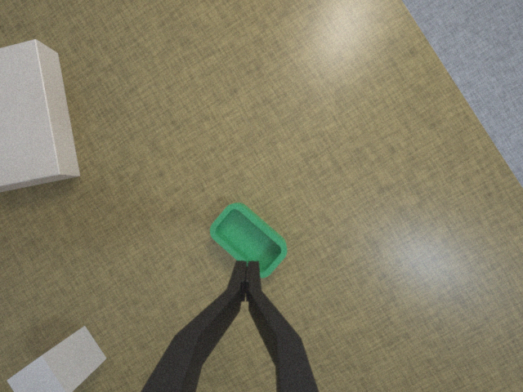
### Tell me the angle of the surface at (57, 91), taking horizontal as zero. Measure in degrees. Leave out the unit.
90

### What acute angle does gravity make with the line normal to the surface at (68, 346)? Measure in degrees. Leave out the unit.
90

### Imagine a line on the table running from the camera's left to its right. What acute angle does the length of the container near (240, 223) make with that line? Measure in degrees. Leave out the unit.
41

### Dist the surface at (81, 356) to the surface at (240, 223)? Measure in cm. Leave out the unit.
21.9

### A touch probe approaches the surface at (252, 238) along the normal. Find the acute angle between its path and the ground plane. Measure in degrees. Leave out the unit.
90

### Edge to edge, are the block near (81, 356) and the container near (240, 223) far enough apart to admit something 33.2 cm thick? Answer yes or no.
no

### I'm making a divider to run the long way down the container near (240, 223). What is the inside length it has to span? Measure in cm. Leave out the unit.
6.4

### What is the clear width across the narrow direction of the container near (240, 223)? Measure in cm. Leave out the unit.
3.3

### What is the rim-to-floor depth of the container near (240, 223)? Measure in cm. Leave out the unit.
1.5

